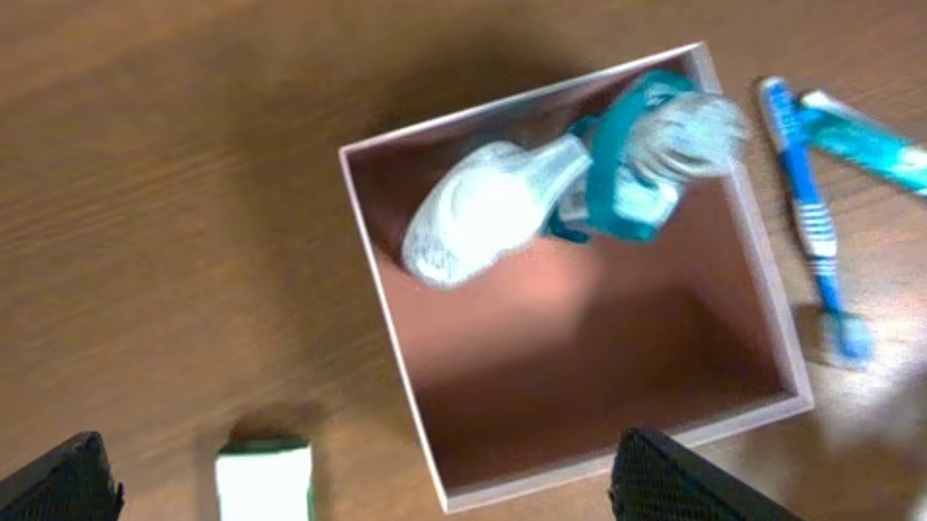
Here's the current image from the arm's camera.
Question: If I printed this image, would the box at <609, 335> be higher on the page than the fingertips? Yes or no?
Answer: Yes.

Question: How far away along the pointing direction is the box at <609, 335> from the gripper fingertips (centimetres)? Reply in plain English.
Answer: Looking down the gripper's axis, the fingertips are behind the box at <609, 335> by 26.8 cm.

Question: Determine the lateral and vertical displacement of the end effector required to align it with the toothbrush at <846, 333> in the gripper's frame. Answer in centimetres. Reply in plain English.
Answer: The sideways and vertical offset from the gripper's axis to the toothbrush at <846, 333> is 30.4 cm right and 15.7 cm down.

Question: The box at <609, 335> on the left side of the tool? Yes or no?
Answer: No.

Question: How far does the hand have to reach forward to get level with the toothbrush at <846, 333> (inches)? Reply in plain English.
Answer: For the fingertips to be even with the toothbrush at <846, 333>, the arm must advance 10.4 in.

